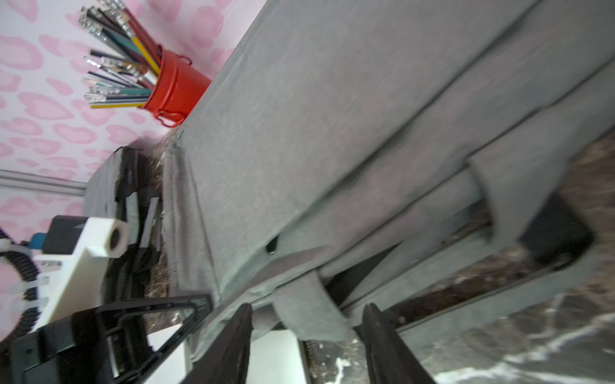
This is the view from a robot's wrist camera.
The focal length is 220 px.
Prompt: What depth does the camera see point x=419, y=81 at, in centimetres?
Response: Approximately 13.0 centimetres.

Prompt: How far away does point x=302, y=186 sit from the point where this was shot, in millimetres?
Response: 159 millimetres, roughly.

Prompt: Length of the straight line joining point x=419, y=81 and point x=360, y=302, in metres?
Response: Somewhere around 0.139 metres.

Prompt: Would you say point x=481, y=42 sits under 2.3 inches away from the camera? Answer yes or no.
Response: No.

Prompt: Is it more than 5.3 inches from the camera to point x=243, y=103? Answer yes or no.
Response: Yes.

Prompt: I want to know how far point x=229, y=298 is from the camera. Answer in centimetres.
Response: About 18.0 centimetres.

